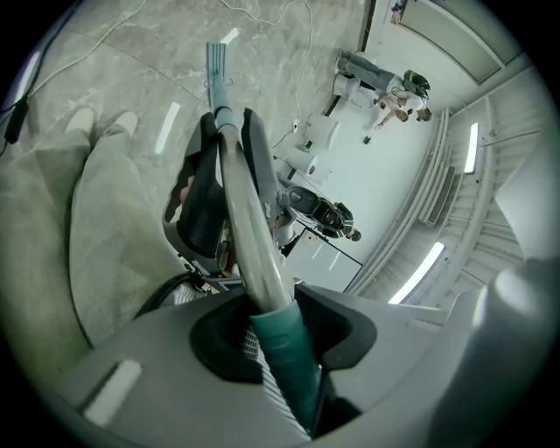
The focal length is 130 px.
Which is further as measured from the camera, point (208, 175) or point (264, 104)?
point (264, 104)

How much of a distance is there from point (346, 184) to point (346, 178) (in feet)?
0.371

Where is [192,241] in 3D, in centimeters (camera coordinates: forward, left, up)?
(9.4, 7.1, -1.5)

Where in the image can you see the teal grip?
[283,350]

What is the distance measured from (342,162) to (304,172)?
1042mm

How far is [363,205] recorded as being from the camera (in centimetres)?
257.3

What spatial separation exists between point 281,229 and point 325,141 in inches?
91.71

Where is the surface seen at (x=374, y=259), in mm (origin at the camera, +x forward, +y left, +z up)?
(2569, -2144, -831)

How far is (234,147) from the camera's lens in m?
0.094

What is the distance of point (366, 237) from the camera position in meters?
2.684

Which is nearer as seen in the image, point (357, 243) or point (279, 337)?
point (279, 337)

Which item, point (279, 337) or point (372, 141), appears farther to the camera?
point (372, 141)

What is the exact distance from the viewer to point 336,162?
252.3 cm

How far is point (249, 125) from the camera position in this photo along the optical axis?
0.296 ft

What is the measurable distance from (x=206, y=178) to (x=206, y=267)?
0.082 m

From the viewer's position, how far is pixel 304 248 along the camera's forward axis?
1555 mm

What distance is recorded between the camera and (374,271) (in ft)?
7.972

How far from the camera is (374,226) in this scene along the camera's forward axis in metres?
2.590
